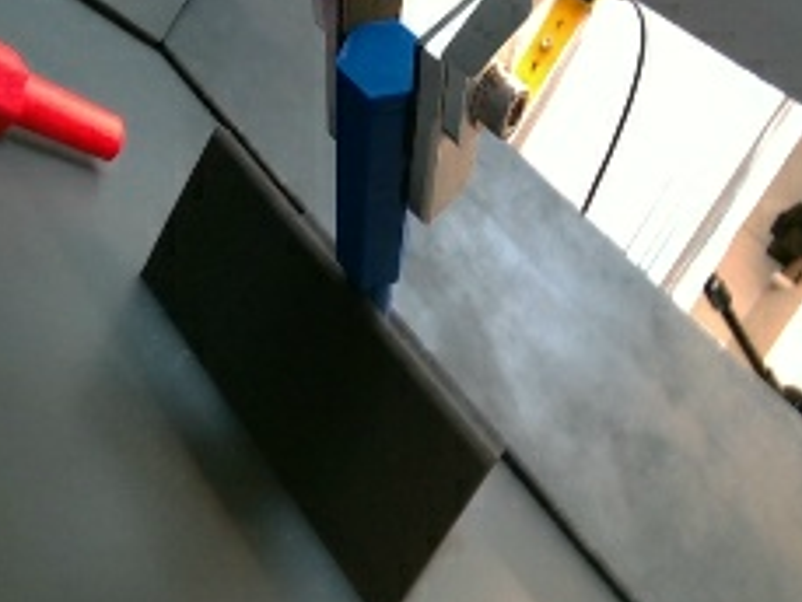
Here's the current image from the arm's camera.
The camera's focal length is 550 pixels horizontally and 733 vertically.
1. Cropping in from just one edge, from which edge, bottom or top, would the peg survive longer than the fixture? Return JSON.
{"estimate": "bottom"}
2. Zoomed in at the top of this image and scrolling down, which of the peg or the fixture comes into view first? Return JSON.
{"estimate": "the peg"}
